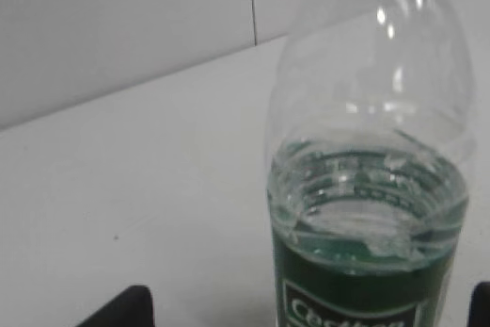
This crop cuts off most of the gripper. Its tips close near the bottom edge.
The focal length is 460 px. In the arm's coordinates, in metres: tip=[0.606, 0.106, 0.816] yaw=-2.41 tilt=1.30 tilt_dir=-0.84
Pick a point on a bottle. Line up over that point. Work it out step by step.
Bottle: at (366, 282)
Spot straight below the gripper: below the image
Gap right in the image ≈ 0.015 m
Gap up in the image ≈ 0.011 m
Image right, in the arm's axes = (cos(yaw), sin(yaw)) = (cos(-2.41), sin(-2.41)) = (-0.744, -0.668)
Image up, in the arm's axes = (-sin(yaw), cos(yaw)) = (0.668, -0.744)
Move = gap right * image right + gap up * image up = 0.015 * (-0.744, -0.668) + 0.011 * (0.668, -0.744) = (-0.004, -0.018) m
Target = tip + move = (0.606, 0.106) + (-0.004, -0.018) = (0.602, 0.088) m
Length of the move = sqrt((-0.004)^2 + (-0.018)^2) = 0.018 m
Lined up already (within 0.02 m)? 0.018 < 0.02, so yes
